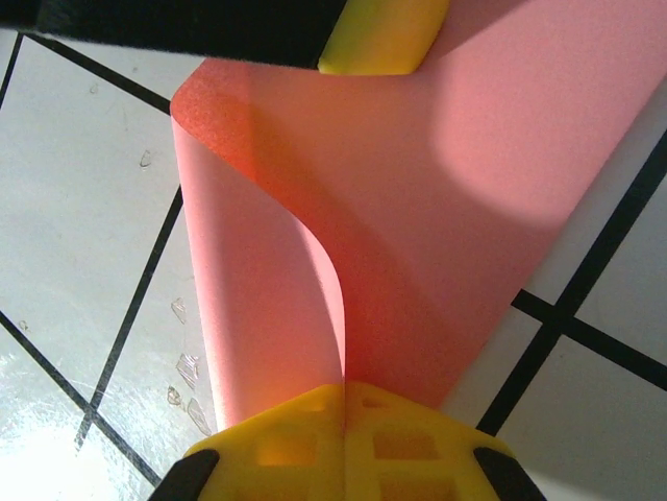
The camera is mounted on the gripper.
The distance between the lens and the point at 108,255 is 0.132 meters.
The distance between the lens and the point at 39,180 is 0.147 meters.
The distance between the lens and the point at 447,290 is 0.088 meters.
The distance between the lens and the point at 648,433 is 0.075 meters.
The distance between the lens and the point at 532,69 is 0.081 meters.
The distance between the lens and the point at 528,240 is 0.082 meters.
